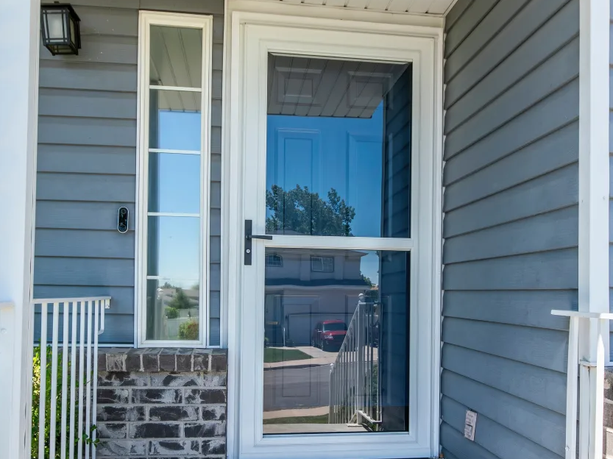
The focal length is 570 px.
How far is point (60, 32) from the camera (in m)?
2.596
